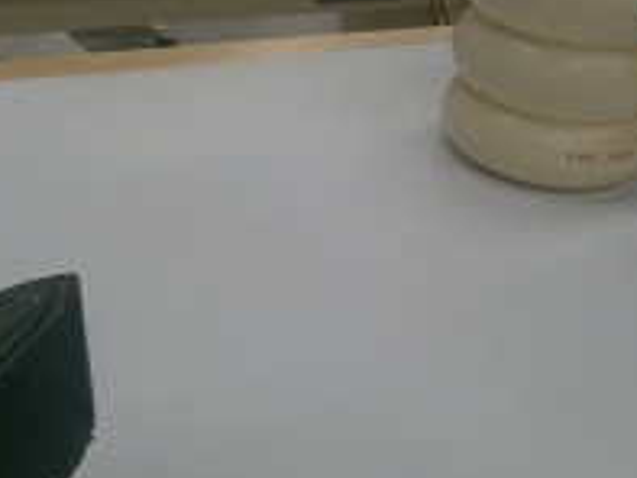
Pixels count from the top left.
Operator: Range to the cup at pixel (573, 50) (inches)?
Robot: about 11.1 inches
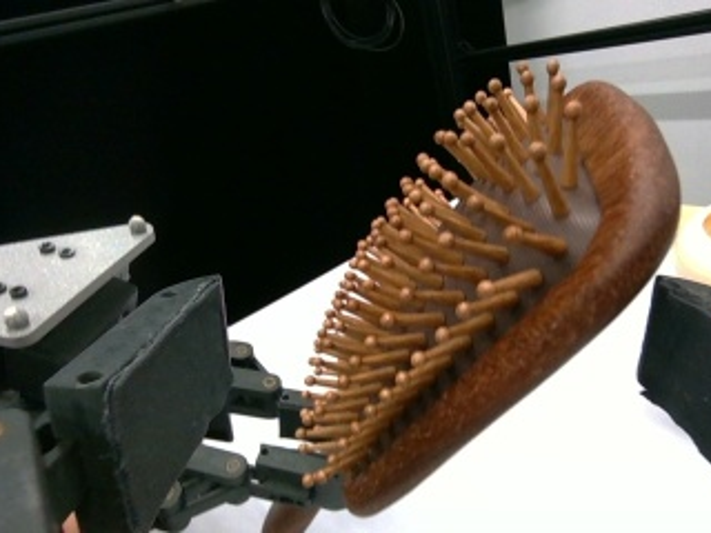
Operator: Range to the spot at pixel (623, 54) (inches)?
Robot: about 50.8 inches
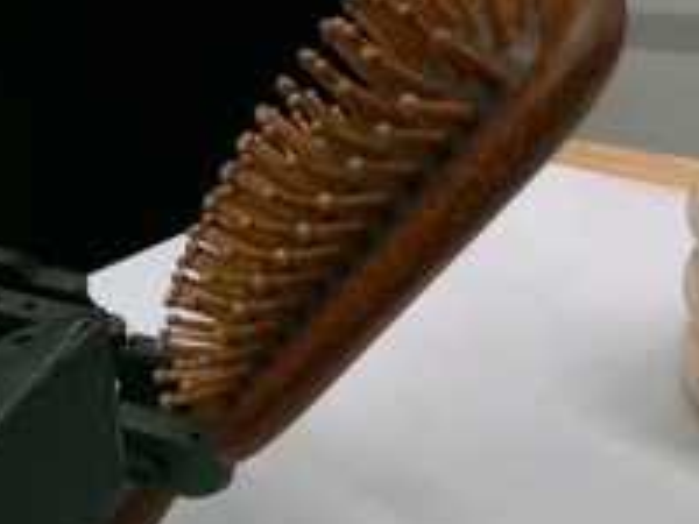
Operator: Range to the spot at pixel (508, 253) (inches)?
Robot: about 17.5 inches
